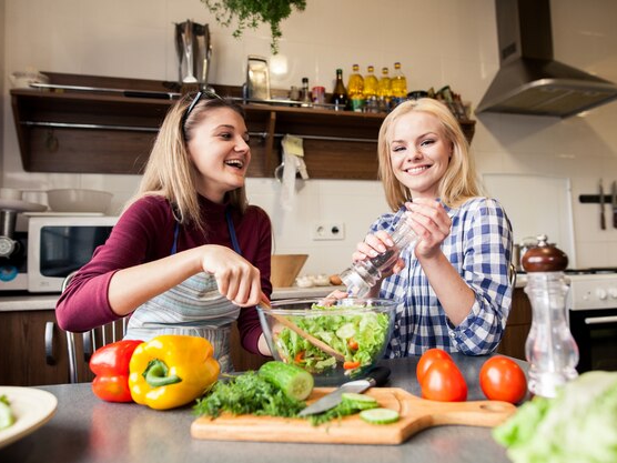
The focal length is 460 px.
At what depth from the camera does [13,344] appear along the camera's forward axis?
1840 millimetres

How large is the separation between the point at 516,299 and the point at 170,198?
196cm

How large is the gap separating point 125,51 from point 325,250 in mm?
1652

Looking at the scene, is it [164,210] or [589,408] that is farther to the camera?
[164,210]

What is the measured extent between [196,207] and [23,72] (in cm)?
164

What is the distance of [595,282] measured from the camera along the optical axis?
2.46 metres

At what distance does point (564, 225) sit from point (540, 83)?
3.81ft

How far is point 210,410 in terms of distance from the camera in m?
0.63

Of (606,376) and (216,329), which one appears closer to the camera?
(606,376)

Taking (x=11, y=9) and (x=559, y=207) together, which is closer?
(x=11, y=9)

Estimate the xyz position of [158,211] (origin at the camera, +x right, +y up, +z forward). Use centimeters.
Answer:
(-41, 5, 125)

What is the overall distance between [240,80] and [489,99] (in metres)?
1.61

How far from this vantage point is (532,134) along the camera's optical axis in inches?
129

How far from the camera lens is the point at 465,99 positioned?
318 centimetres

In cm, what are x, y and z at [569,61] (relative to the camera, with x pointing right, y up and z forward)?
(196, 127, 339)

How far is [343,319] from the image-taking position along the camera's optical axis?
84cm

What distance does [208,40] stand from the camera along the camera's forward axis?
8.58 feet

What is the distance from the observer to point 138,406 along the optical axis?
2.47ft

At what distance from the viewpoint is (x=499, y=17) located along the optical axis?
3.21 metres

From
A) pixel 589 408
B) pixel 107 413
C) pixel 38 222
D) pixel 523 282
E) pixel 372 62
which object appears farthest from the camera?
pixel 372 62

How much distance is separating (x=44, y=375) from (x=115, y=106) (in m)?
1.38

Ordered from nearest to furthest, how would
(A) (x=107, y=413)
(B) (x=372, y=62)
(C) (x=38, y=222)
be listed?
(A) (x=107, y=413) → (C) (x=38, y=222) → (B) (x=372, y=62)

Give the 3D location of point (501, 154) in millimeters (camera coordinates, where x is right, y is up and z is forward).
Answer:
(1361, 541, 3202)
